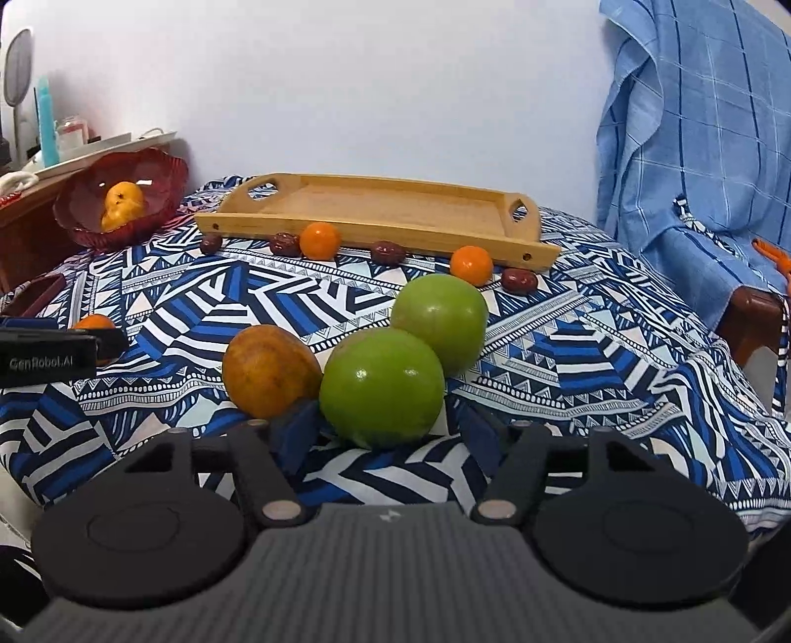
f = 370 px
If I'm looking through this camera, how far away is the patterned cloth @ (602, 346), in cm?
The patterned cloth @ (602, 346) appears at a camera distance of 24.0 centimetres.
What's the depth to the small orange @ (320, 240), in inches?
Relative to the camera, the small orange @ (320, 240) sits at a depth of 12.0 inches.
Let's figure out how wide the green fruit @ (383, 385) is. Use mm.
To fit around the green fruit @ (383, 385), the fingers should spread 46 millimetres.
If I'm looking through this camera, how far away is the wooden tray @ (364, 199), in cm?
The wooden tray @ (364, 199) lies at roughly 48.6 centimetres from the camera.
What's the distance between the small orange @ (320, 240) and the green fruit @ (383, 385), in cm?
Going straight from the small orange @ (320, 240) to the green fruit @ (383, 385) covers 20.8 centimetres.
